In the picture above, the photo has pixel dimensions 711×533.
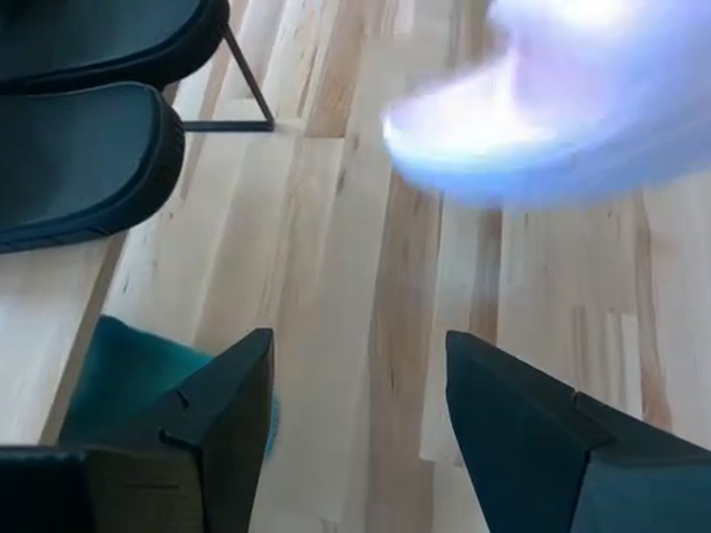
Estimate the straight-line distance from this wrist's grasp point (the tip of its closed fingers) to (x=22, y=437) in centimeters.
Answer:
19.6

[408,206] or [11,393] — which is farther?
[408,206]

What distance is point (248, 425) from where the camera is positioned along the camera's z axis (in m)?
0.078

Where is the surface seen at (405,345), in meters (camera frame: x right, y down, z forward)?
(0.036, 0.058, 0.357)

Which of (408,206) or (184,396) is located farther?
(408,206)

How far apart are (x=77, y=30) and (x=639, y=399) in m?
0.418

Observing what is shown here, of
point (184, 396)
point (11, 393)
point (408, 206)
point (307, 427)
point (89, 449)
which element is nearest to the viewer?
point (89, 449)

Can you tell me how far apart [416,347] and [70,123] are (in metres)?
0.262

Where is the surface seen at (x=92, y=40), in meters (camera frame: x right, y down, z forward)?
(-0.150, -0.129, 0.264)

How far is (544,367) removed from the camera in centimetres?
33.8

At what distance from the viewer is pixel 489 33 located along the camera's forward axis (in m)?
0.456

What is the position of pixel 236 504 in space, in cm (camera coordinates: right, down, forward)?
(-1.9, 3.7, 7.4)

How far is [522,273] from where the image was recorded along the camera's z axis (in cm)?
36.5

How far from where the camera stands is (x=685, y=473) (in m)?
0.047

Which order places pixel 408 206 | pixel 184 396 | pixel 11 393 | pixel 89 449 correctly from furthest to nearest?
pixel 408 206 > pixel 11 393 > pixel 184 396 > pixel 89 449

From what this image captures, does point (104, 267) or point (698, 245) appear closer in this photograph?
point (104, 267)

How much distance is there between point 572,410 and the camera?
7.1 centimetres

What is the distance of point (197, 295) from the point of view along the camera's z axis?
39.5 centimetres

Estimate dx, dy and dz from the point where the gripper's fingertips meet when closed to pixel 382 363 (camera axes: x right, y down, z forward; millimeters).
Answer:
(17, 51, 244)

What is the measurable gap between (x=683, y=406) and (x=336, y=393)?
0.226 metres

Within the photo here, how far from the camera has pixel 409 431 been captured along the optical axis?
0.334 meters

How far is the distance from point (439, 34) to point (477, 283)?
0.834 feet

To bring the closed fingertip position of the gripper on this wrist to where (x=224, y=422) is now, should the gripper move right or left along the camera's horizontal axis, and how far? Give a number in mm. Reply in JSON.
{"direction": "left", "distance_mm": 21}

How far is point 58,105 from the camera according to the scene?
24.6 cm

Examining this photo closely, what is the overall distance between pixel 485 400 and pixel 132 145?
0.208 metres

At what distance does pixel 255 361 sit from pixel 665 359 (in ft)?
1.100

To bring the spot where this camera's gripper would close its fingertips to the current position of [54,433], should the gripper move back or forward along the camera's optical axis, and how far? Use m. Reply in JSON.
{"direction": "forward", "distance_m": 0.107}
